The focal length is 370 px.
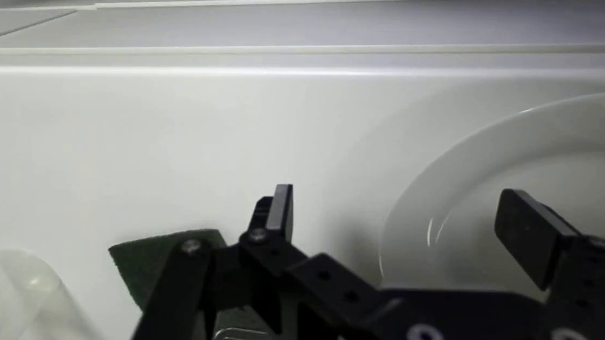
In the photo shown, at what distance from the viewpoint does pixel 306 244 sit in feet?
0.994

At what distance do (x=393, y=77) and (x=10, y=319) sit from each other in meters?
0.432

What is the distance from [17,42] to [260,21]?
0.207 m

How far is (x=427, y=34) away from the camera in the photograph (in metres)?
0.270

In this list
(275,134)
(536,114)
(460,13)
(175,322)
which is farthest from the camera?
(460,13)

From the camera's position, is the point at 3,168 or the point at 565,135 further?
the point at 3,168

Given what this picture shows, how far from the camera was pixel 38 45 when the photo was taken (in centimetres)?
30.6

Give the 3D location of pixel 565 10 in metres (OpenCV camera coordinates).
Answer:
(0.221, -0.135, 0.306)

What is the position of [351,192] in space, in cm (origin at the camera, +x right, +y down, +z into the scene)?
(3.5, 1.6, 26.4)

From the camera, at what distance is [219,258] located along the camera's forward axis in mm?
119

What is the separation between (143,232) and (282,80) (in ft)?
0.676

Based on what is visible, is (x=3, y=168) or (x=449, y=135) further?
(x=3, y=168)

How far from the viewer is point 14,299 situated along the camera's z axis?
385mm

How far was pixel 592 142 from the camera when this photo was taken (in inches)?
8.11

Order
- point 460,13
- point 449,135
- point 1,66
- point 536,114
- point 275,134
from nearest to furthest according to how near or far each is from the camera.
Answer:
point 536,114 → point 449,135 → point 275,134 → point 1,66 → point 460,13

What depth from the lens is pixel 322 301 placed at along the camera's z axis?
0.282 ft

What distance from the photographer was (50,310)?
469 mm

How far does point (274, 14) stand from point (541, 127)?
0.263m

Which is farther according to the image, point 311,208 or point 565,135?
point 311,208

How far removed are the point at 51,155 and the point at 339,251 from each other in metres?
0.250

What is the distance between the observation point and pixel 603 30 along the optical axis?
0.828ft

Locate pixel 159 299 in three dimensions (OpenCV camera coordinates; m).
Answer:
(-0.035, 0.032, 0.092)

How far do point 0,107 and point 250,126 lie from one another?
206 millimetres
